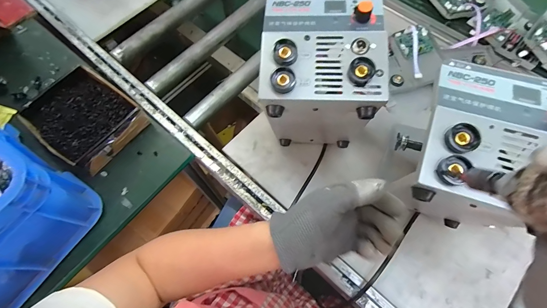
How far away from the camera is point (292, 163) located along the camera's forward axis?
609 mm

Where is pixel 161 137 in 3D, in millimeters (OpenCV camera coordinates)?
(-249, -36, 622)

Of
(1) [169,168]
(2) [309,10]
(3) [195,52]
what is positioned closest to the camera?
(2) [309,10]

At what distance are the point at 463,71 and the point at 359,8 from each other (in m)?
0.146

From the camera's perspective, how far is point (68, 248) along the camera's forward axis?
51.7cm

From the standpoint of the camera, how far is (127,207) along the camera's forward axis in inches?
21.87

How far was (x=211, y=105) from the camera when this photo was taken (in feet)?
2.244

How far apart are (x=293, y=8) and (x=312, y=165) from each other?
1.052 ft

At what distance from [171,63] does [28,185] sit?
436mm

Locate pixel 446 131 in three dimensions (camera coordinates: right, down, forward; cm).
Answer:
(18.5, -2.4, 30.2)

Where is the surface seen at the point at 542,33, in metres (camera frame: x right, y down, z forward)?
(0.615, -0.275, 0.644)

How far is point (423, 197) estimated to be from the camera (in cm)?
32.7

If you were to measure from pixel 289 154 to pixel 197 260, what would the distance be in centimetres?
33.6

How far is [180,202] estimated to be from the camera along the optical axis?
2.922 ft

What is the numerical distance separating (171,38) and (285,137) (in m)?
0.657

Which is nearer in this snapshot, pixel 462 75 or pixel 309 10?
pixel 462 75

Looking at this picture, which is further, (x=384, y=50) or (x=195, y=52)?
(x=195, y=52)

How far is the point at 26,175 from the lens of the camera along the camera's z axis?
37.6cm

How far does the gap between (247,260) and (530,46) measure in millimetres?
778

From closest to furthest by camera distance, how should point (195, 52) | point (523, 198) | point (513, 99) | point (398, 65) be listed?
point (523, 198) < point (513, 99) < point (398, 65) < point (195, 52)

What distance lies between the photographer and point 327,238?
0.904ft

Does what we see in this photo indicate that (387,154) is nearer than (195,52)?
Yes

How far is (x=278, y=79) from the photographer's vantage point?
1.118 feet
